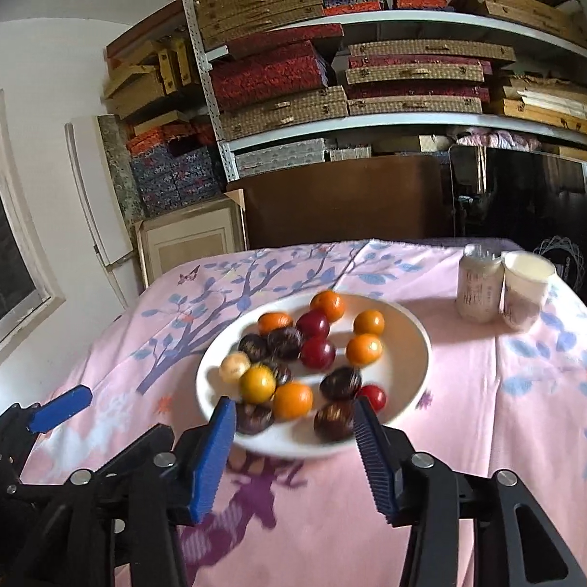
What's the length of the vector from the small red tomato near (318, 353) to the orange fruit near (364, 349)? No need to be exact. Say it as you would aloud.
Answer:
five centimetres
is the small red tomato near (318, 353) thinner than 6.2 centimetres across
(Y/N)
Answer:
Y
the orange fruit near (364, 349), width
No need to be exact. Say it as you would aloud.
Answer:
four centimetres
